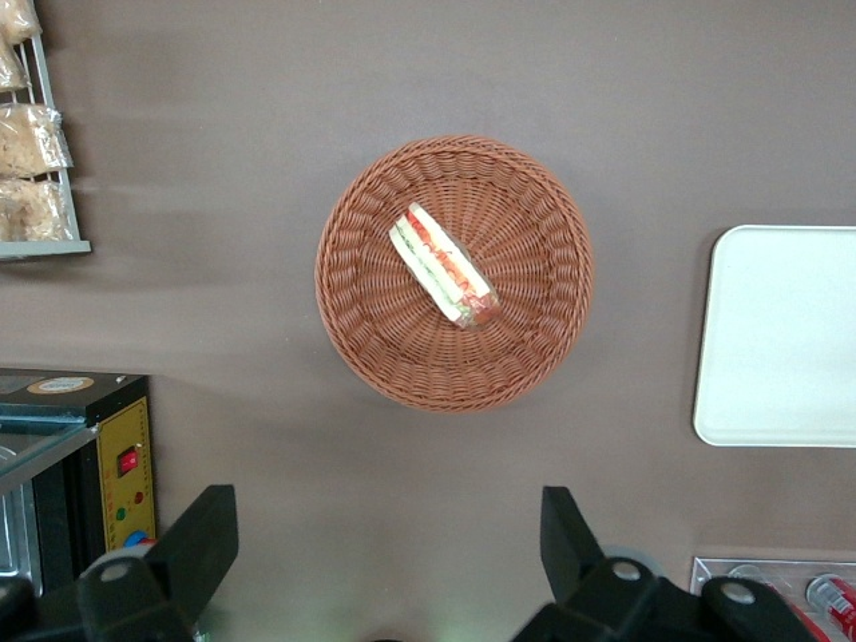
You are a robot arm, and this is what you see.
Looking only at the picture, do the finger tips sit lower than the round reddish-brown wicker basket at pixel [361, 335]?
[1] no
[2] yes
[2] yes
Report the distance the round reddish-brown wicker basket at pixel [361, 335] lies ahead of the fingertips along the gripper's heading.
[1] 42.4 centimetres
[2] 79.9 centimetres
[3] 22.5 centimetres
[1] 42.4 centimetres
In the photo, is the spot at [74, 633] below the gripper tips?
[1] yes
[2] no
[1] yes
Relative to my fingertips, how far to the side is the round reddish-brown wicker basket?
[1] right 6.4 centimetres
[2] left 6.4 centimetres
[2] left 6.4 centimetres
